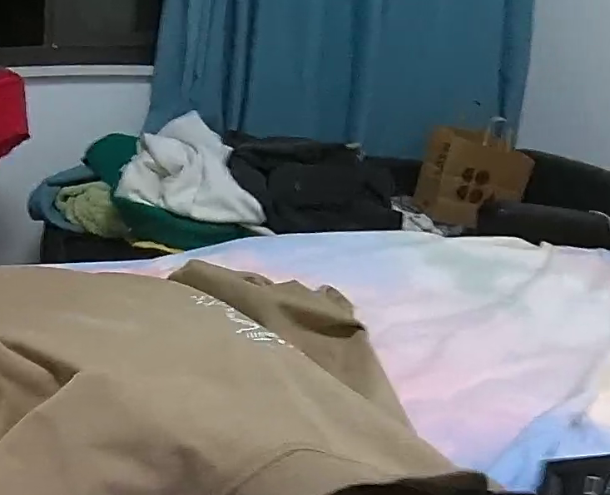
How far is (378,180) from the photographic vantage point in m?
1.507

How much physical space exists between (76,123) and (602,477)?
63.51 inches

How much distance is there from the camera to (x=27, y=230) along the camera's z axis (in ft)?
4.988

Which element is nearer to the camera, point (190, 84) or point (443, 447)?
point (443, 447)

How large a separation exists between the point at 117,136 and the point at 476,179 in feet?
3.431

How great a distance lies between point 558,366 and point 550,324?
0.103 meters

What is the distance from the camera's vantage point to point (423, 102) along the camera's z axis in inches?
77.92

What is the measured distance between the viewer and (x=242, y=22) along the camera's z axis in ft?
5.361

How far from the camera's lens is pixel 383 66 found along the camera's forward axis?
1875 mm

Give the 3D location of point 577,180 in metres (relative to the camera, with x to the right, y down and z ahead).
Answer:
(0.842, -0.242, 1.794)

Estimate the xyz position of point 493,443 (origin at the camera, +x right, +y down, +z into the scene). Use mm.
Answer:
(126, 120, 375)

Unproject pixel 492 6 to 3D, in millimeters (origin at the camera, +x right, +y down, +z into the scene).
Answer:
(672, -868, 2002)

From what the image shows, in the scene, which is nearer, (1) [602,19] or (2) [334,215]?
(2) [334,215]

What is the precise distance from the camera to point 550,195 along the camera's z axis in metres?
1.844

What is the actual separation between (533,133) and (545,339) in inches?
69.46

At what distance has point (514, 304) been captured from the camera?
2.116 feet

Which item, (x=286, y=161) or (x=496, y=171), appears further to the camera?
(x=496, y=171)

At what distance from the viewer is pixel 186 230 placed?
3.967ft

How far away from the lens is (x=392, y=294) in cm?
59.4

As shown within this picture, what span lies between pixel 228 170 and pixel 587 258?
74.9cm

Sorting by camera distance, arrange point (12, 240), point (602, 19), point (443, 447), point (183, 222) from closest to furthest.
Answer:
point (443, 447) < point (183, 222) < point (12, 240) < point (602, 19)

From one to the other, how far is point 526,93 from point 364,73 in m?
0.705

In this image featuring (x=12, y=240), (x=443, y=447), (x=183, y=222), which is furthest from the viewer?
(x=12, y=240)
